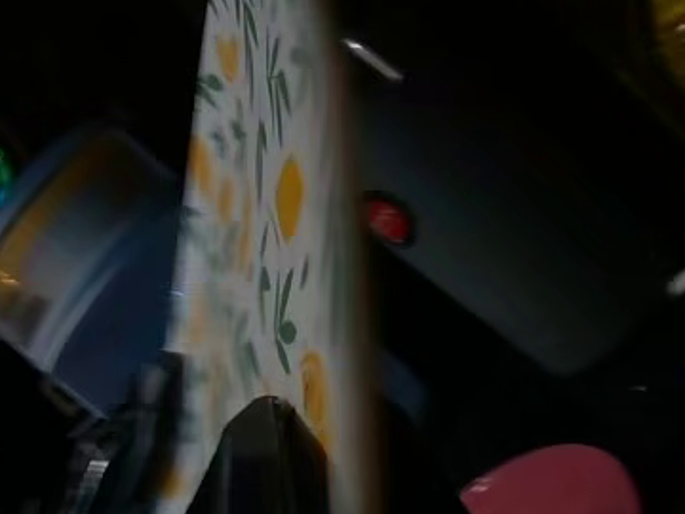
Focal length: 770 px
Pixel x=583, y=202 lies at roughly 47 cm from the camera.
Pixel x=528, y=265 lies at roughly 47 cm from the camera.
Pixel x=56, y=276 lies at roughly 65 cm from the camera.
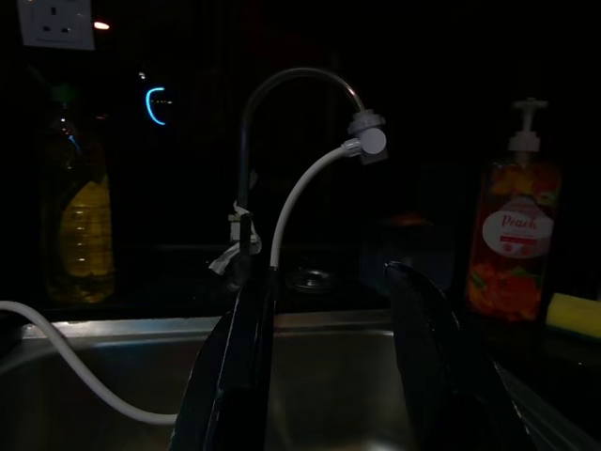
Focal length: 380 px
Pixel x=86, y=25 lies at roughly 47 cm from the camera.
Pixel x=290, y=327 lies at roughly 50 cm from the camera.
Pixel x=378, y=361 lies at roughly 50 cm from the camera.
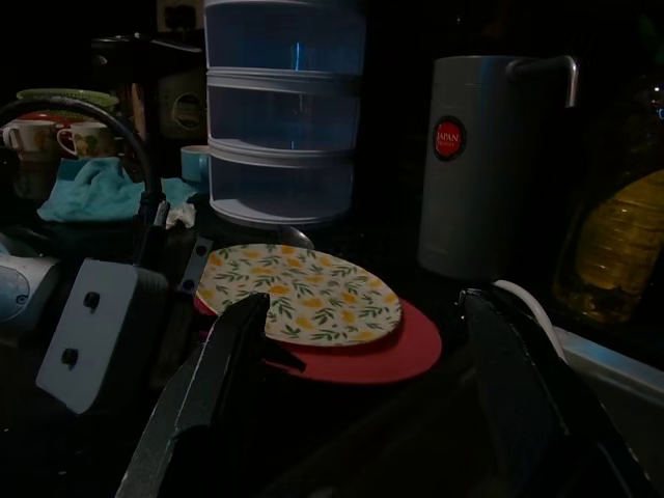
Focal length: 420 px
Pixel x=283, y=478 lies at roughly 24 cm from the camera.
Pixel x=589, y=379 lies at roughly 40 cm from the camera.
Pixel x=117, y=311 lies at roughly 16 cm from the camera.
